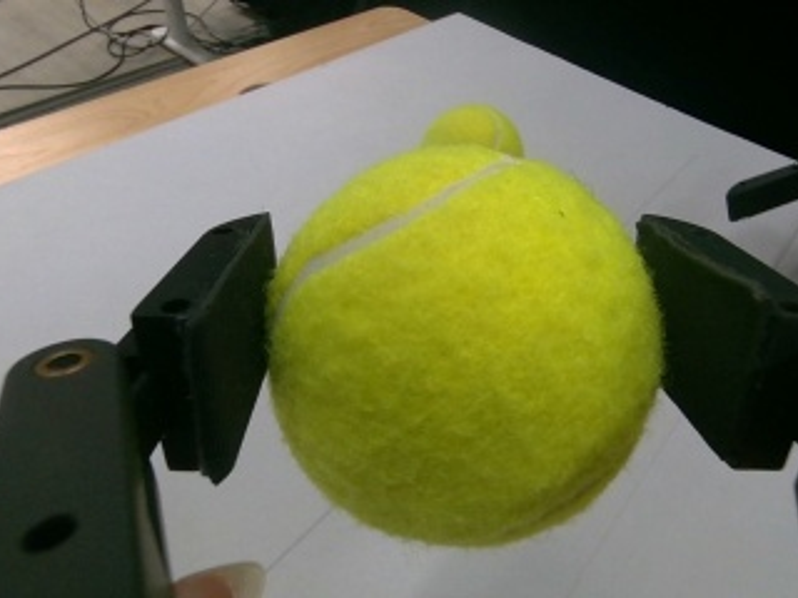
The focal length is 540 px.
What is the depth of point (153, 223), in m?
0.332
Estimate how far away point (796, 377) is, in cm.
7.6
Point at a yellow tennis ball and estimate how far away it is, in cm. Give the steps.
Pixel: (472, 123)
Edge pixels: (434, 121), (516, 132)
Apparent span = √((516 - 434)² + (132 - 121)²) = 83 px
Physical span ≈ 5.0 cm
Distance = focal length × physical span / apparent span = 540 × 5.0 / 83 = 32.5 cm
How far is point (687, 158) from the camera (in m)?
0.442
